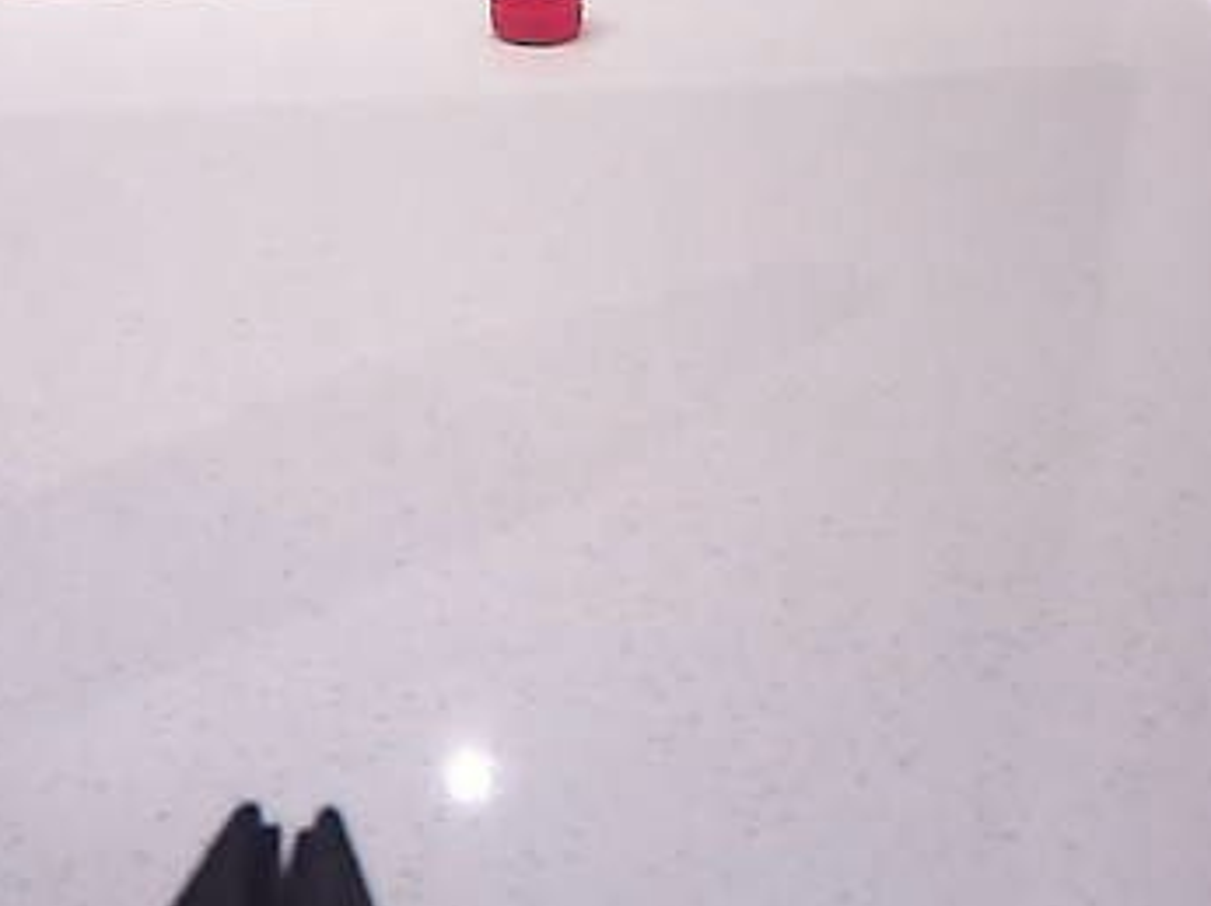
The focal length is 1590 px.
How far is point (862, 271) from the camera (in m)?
0.39
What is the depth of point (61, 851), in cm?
23.7
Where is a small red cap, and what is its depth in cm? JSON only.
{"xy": [537, 15], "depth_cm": 54.4}
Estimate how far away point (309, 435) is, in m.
0.34
